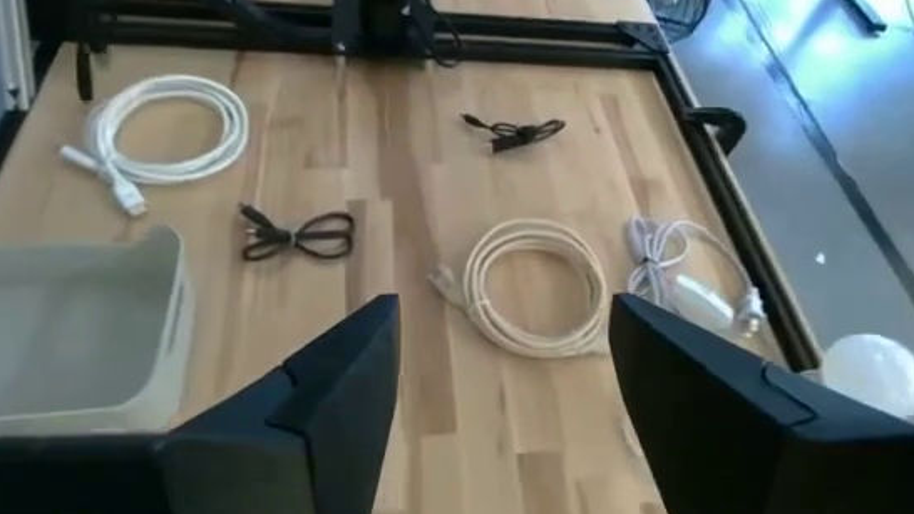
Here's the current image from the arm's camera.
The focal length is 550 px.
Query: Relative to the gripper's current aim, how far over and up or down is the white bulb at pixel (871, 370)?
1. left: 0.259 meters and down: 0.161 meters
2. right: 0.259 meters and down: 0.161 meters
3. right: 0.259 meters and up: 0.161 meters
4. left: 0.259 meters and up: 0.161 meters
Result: 2.
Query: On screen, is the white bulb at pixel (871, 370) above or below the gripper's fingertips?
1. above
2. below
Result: 2.
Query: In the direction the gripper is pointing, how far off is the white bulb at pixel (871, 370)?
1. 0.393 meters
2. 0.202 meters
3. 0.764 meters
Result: 2.
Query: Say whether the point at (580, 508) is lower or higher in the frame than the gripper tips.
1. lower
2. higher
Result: 1.
